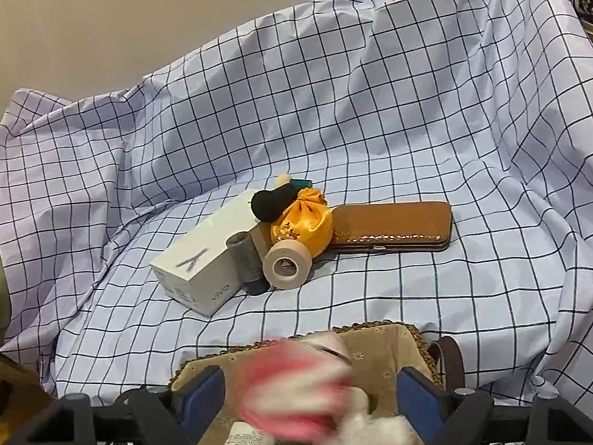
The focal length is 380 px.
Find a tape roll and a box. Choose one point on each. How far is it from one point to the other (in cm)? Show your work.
Tape roll: at (287, 262), depth ~ 41.4 cm
Box: at (196, 273), depth ~ 39.3 cm
Offset across the image ~ 9.7 cm
Depth offset = 41.4 - 39.3 = 2.1 cm
Total distance = sqrt(offset across the image**2 + depth offset**2) = sqrt(9.7**2 + 2.1**2) = 9.9 cm
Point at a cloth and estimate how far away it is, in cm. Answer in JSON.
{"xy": [471, 92], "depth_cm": 49.9}
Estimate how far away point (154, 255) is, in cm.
57.0
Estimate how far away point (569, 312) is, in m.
0.28
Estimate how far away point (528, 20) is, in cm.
36.6
